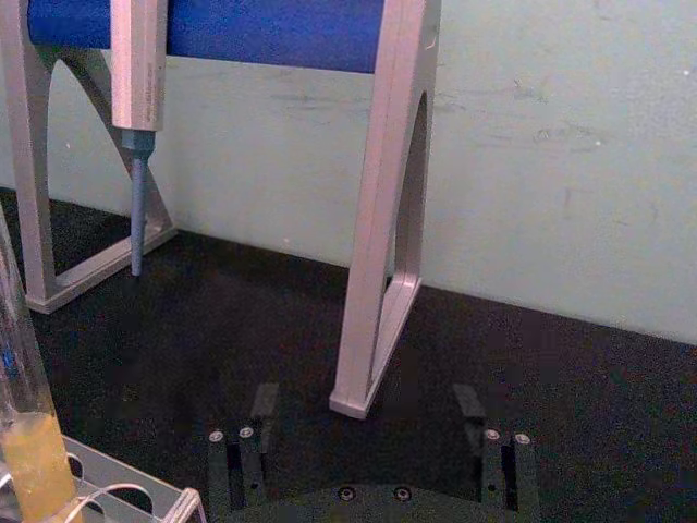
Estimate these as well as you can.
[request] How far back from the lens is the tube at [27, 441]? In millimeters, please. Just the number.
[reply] 163
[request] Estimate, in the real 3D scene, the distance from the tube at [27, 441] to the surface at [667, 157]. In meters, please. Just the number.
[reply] 0.413
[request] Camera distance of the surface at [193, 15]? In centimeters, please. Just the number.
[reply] 25.3
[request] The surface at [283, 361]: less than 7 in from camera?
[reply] No.
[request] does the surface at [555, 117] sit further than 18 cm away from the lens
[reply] Yes.
